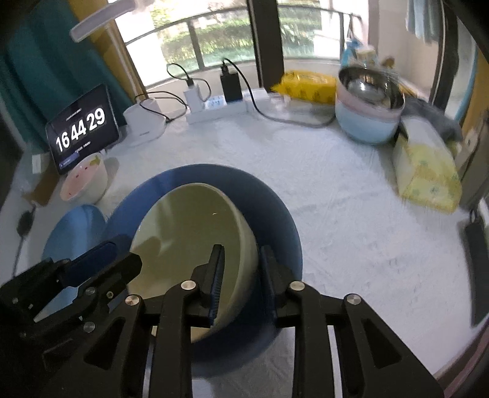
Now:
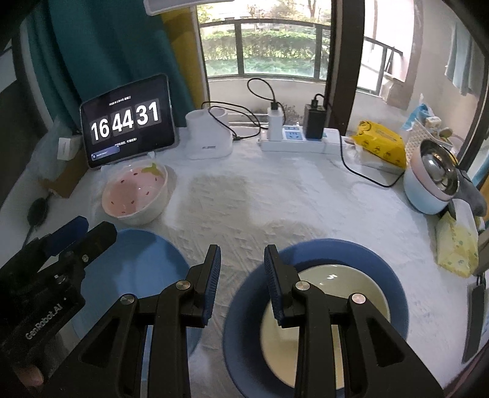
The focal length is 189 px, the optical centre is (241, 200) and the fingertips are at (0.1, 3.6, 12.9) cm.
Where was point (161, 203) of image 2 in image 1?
[99, 182]
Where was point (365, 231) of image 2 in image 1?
[284, 169]
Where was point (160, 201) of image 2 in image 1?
[97, 180]
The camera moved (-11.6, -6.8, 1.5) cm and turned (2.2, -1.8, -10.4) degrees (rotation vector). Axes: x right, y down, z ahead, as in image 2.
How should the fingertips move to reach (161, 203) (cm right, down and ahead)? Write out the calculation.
Same point in image 1: (99, 182)
Lens distortion: too large to triangulate
Depth by eye ≈ 26.1 cm
Right of the camera ≈ -11.9 cm
Down from the camera ≈ 0.4 cm
From the fingertips = (right, down, depth) - fingertips = (-11.9, 0.4, 26.1) - (0.1, 3.6, 12.9) = (-12.0, -3.2, 13.2) cm
If I closed now, would that point be between the fingertips? no
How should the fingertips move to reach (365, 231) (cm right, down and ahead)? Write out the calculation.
Same point in image 1: (284, 169)
Lens distortion: too large to triangulate
Depth by eye ≈ 24.3 cm
Right of the camera ≈ 19.2 cm
Down from the camera ≈ 4.8 cm
From the fingertips = (right, down, depth) - fingertips = (19.2, 4.8, 24.3) - (0.1, 3.6, 12.9) = (19.1, 1.2, 11.4) cm
If I closed now, would that point be between the fingertips? no
